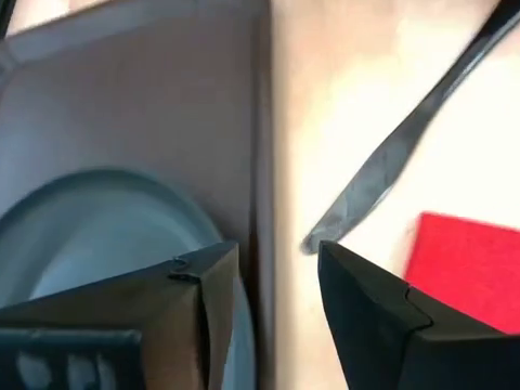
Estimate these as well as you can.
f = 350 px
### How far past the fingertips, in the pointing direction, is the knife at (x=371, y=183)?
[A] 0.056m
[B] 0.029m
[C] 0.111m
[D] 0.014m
C

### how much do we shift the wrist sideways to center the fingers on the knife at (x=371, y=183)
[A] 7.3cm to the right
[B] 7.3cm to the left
A

